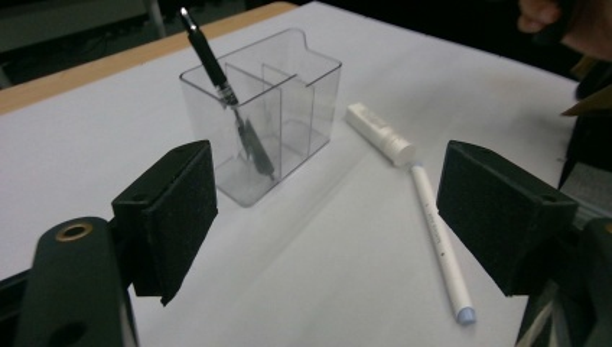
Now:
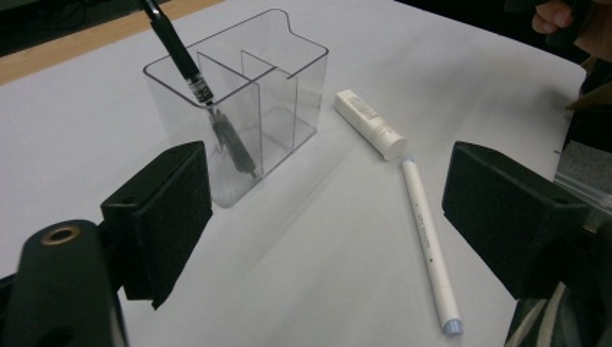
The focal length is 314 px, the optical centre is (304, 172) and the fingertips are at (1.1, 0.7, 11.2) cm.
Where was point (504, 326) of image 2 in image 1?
[517, 317]
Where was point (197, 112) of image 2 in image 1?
[226, 115]
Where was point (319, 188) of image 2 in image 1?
[333, 191]
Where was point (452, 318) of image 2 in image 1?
[465, 307]
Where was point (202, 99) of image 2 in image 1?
[229, 103]
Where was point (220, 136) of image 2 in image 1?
[244, 140]
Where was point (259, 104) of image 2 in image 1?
[280, 111]
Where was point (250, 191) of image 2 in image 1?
[269, 192]
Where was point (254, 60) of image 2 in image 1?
[275, 71]
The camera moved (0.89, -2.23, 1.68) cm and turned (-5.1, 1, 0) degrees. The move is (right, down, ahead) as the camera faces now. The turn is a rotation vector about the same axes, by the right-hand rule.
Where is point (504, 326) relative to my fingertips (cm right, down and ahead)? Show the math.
In image 1: (517, 317)
Lens distortion: small
Without the rotation = (517, 317) rotated by (5.1, -1, 0) degrees = (502, 283)
Disparity in y = 283 - 326 = -43 px
Pixels from centre = 283 - 172 = 111 px
Depth = (focal length * move down - pixels from centre * move ahead) / disparity = (314 * (-2.23) - 111 * 1.68) / (-43) = (-700.22 - 186.48) / (-43) = -886.7 / (-43) = 20.6 cm
Right of the camera: about 13.3 cm
Down from the camera: about 10.2 cm
From the fingertips = (right, down, depth) - fingertips = (13.3, 10.2, 20.6) - (1.1, 0.7, 11.2) = (12.2, 9.5, 9.4) cm
Is that point where the fingertips would close? no
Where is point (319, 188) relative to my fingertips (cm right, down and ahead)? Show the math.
In image 1: (333, 191)
Lens distortion: small
Without the rotation = (333, 191) rotated by (5.1, -1, 0) degrees = (327, 163)
Disparity in y = 163 - 188 = -25 px
Pixels from centre = 163 - 172 = -9 px
Depth = (focal length * move down - pixels from centre * move ahead) / disparity = (314 * (-2.23) - (-9) * 1.68) / (-25) = (-700.22 - (-15.12)) / (-25) = -685.1 / (-25) = 27.4 cm
Right of the camera = (x - centre x) * depth / focal length = (319 - 304) * 27.4 / 314 = 1.3 cm
Down from the camera = (y - centre y) * depth / focal length = (188 - 172) * 27.4 / 314 = 1.4 cm
From the fingertips = (right, down, depth) - fingertips = (1.3, 1.4, 27.4) - (1.1, 0.7, 11.2) = (0.2, 0.7, 16.2) cm
Is that point where the fingertips would close? no
